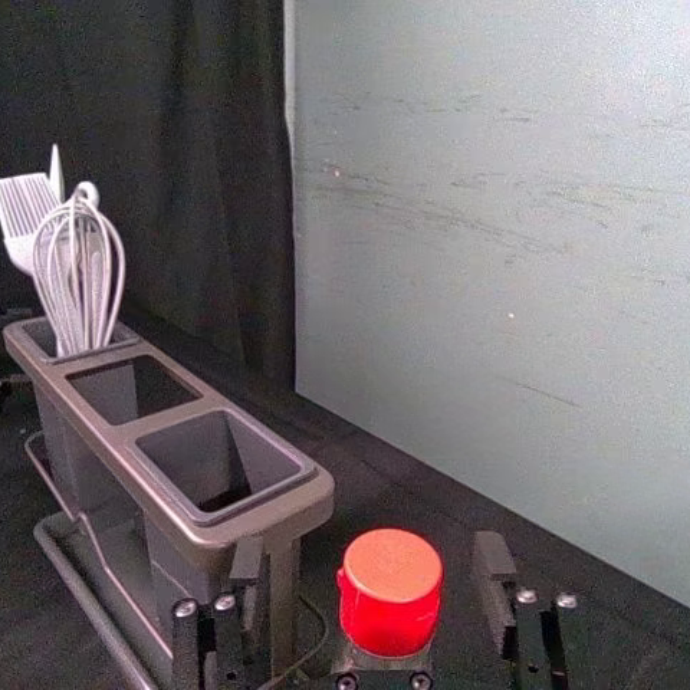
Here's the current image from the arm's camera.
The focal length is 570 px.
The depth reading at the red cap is 160 mm.
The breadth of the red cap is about 28 mm.
